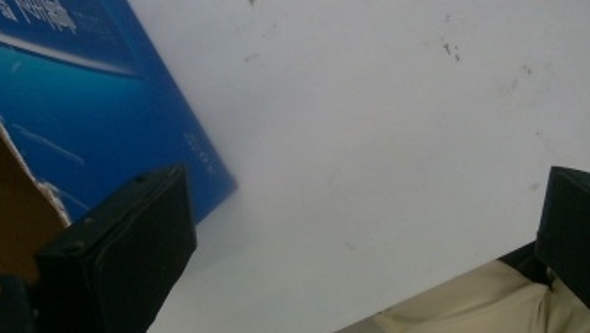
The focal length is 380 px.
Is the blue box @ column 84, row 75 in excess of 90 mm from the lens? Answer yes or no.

yes

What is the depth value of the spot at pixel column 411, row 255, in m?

~0.294 m

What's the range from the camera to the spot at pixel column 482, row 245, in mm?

~287 mm

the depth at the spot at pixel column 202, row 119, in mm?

~290 mm

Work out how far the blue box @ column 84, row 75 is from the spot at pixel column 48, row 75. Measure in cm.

~2.4 cm

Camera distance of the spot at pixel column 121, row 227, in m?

~0.073 m

